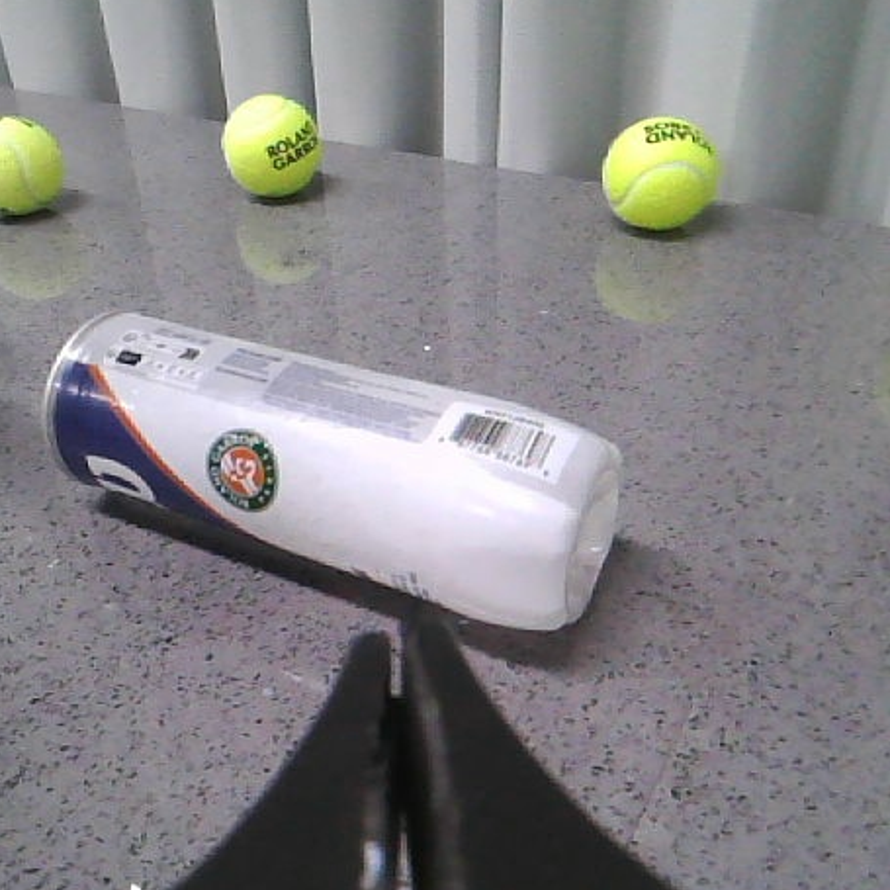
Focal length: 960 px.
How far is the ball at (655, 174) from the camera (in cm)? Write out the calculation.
Actual size ≈ 6.9 cm
Endpoints: (601, 174), (718, 174)
Apparent size = 718 − 601 = 117 px
Distance = focal length × actual size / apparent size = 960 × 6.9 / 117 = 56.6 cm
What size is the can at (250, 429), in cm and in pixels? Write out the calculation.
Actual size ≈ 21.5 cm
Endpoints: (55, 364), (610, 549)
Apparent size = √((610 − 55)² + (549 − 364)²) = 585 px
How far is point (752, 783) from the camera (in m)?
0.282
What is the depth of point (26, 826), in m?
0.279
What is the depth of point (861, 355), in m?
0.477
